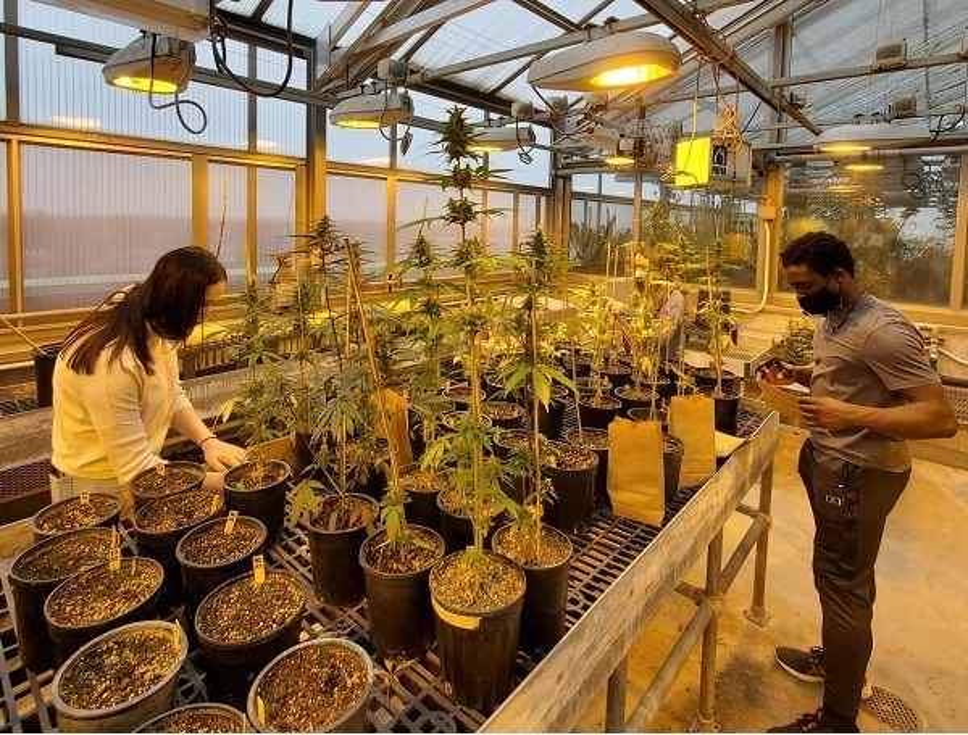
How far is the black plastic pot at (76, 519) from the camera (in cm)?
132.0
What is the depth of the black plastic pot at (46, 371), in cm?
250.4
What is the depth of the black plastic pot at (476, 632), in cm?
104.7
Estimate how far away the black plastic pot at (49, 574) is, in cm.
104.5
